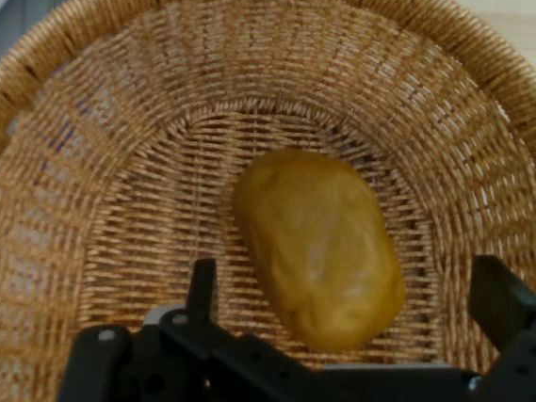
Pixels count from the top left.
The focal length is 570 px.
**Question:** How wide is the potato at 319,247, for grasping purposes? Give it in millimeters. Format: JSON
**Answer:** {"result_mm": 58}

**Question:** How long is the potato at 319,247 physically? Give it in millimeters. Format: JSON
**Answer:** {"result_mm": 92}

**Question:** Give me the range from the camera to the potato at 319,247. Give it in millimeters. Format: JSON
**Answer:** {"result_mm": 229}

